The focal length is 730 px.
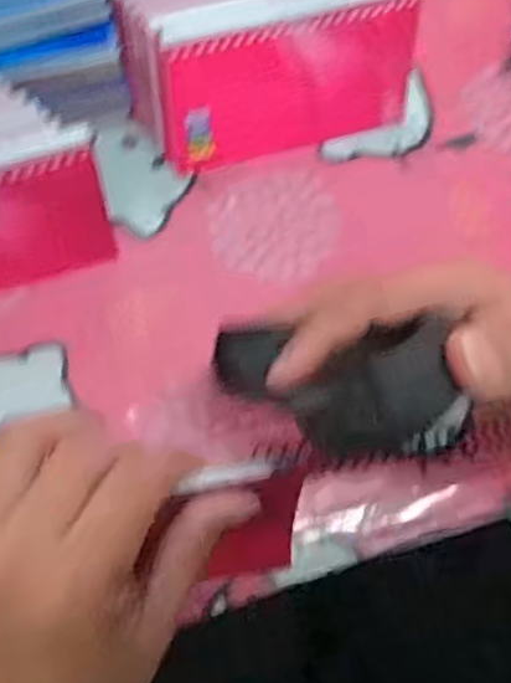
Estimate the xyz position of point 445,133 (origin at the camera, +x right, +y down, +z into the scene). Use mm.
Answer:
(104, -117, 408)

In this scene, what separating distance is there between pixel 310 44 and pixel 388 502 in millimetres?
216

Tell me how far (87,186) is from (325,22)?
5.54 inches

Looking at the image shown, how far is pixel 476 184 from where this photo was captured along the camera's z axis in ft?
1.309

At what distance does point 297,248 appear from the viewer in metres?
0.376

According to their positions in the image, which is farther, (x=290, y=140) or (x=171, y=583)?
(x=290, y=140)

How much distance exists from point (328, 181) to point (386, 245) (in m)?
0.046

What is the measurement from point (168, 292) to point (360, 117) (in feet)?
0.468

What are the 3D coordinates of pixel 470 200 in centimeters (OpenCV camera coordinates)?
(11.1, -7.7, 39.5)

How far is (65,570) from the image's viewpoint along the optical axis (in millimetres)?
215

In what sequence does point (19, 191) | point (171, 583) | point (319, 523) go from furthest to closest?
point (319, 523), point (19, 191), point (171, 583)

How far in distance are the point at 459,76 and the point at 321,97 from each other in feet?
0.304

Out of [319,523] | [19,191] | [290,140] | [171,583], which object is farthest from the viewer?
[290,140]

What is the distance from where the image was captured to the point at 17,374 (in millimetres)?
344

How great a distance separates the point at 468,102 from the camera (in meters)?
0.413

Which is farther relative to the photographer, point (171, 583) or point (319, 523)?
point (319, 523)

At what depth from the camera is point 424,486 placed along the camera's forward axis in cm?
35.6

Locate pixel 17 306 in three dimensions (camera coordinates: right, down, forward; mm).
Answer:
(-119, -18, 353)

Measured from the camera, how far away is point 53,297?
0.355 metres

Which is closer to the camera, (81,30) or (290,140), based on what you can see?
(81,30)

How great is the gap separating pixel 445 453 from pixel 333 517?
6.0 cm

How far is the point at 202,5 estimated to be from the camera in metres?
0.324

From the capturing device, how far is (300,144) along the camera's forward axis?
0.394 m
